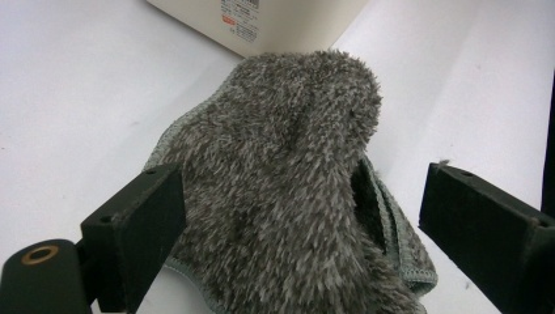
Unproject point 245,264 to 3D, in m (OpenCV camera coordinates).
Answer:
(-0.013, 0.042, 0.110)

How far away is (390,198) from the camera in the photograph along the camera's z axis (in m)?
0.15

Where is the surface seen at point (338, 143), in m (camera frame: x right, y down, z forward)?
(0.024, -0.005, 0.112)

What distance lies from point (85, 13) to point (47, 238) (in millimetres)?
173

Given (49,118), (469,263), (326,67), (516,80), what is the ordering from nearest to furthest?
(469,263) < (326,67) < (49,118) < (516,80)

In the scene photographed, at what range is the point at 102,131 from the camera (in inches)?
6.96

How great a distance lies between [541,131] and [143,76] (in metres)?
0.30

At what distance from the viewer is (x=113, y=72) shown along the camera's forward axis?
0.20 meters

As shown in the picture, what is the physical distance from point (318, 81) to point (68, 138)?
6.05 inches

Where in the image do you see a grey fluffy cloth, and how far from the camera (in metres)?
(288, 190), 0.108 metres

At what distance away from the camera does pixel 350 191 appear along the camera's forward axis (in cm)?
10.6

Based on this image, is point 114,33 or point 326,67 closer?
point 326,67

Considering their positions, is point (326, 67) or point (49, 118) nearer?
point (326, 67)

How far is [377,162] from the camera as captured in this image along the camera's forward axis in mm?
191

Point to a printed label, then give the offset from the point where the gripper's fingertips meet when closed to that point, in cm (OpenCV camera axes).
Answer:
(245, 16), offset (-2.9, -9.3, 5.9)

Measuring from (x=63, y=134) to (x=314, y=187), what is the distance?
16.4 cm

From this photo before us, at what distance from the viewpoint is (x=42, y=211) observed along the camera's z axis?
0.15 m

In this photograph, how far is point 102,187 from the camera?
162mm

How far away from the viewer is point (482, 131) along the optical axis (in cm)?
21.3
